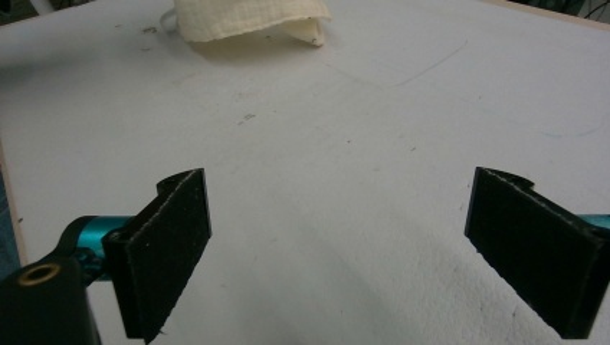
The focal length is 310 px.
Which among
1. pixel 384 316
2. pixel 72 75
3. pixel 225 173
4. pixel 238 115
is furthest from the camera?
pixel 72 75

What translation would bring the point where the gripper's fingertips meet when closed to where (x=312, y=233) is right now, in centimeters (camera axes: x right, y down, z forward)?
(-0.4, 2.7, 6.0)

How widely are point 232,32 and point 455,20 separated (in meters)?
0.25

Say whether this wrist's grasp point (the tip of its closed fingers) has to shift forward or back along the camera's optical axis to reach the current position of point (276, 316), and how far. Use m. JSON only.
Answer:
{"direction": "forward", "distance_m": 0.031}

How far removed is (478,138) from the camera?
216mm

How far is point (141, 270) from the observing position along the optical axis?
0.205 feet

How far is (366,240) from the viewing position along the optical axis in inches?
6.59

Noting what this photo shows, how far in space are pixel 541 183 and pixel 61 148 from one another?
1.094 ft

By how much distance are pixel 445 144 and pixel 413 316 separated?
122 millimetres

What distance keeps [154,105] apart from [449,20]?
32.5 cm

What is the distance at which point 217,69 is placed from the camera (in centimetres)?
30.4

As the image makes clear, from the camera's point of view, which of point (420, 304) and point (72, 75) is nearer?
point (420, 304)

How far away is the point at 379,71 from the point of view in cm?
28.5

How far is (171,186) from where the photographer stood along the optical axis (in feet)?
0.27

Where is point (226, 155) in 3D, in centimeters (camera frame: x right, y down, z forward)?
(-5.5, -1.1, 21.9)

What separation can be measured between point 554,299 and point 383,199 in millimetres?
117

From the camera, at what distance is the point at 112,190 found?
0.20 metres

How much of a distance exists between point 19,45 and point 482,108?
1.683 feet

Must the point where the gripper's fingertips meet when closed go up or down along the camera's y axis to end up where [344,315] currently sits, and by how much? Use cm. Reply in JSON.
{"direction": "down", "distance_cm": 5.9}

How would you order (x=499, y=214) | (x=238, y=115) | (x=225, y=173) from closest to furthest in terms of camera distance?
(x=499, y=214) < (x=225, y=173) < (x=238, y=115)

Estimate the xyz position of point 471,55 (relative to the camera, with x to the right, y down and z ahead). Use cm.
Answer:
(15.8, -11.1, 29.5)

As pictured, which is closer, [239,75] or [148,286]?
[148,286]

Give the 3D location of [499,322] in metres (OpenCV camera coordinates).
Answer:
(0.085, 0.066, 0.136)

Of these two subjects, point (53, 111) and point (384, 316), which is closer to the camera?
point (384, 316)

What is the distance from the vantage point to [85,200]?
199 millimetres

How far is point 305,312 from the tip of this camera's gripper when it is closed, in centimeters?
6.7

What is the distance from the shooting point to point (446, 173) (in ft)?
0.64
